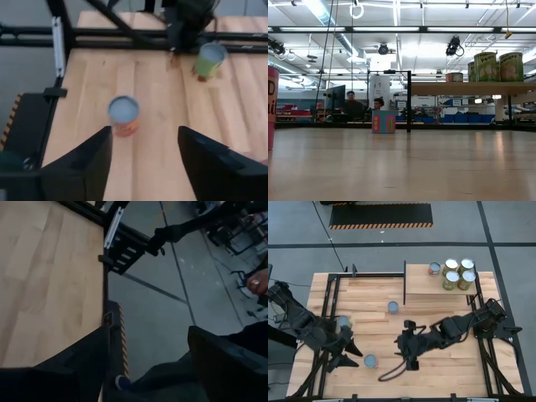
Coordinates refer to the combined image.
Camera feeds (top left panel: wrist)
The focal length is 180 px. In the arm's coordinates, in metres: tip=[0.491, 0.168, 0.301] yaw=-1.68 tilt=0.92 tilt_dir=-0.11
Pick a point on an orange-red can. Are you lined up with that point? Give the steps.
Orange-red can: at (123, 115)
Where the gripper would land, going straight down: (136, 189)
Error right in the picture ≈ -0.026 m
Error up in the picture ≈ 0.125 m
Picture right, in the arm's axes = (cos(yaw), sin(yaw)) = (cos(-1.68), sin(-1.68)) = (-0.109, -0.994)
Picture up, in the arm's axes = (-sin(yaw), cos(yaw)) = (0.994, -0.109)
Move = error right × picture right + error up × picture up = -0.026 × (-0.109, -0.994) + 0.125 × (0.994, -0.109) = (0.127, 0.012) m
Target = tip + move = (0.491, 0.168) + (0.127, 0.012) = (0.618, 0.180) m
Distance to move = √(0.127² + 0.012²) = 0.128 m
Lined up (within 0.02 m)? 0.128 ≥ 0.02, so no
